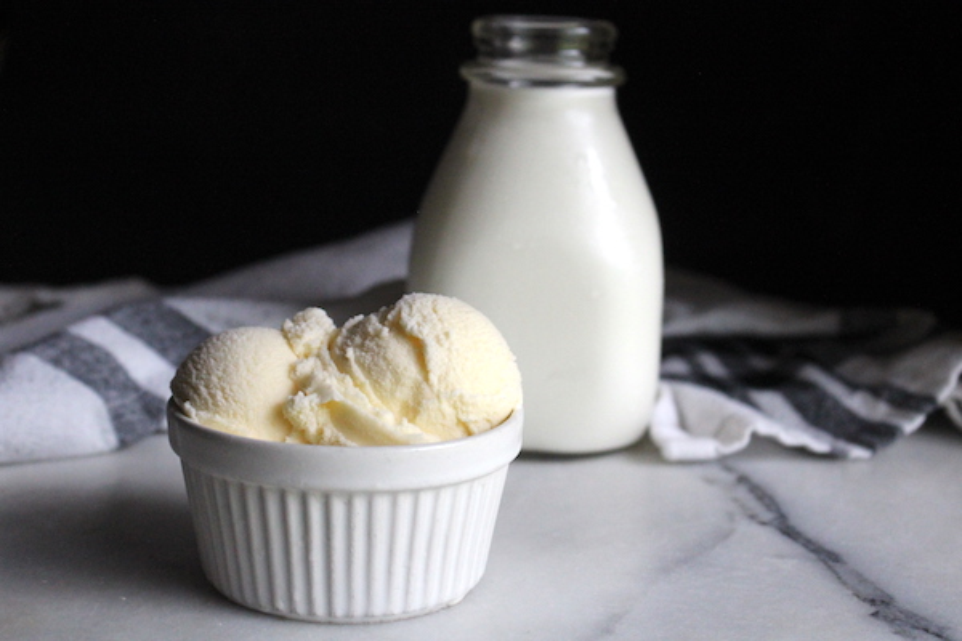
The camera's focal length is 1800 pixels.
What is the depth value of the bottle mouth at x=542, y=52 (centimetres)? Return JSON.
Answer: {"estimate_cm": 55.9}
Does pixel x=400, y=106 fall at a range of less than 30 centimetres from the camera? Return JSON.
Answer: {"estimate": false}
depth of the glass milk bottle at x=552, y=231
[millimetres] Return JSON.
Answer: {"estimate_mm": 550}
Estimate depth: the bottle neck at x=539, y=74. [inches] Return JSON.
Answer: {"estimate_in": 22.0}
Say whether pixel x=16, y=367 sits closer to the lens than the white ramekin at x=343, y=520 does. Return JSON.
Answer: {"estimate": false}
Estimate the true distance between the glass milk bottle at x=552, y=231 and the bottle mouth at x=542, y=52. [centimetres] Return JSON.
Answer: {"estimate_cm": 5.7}
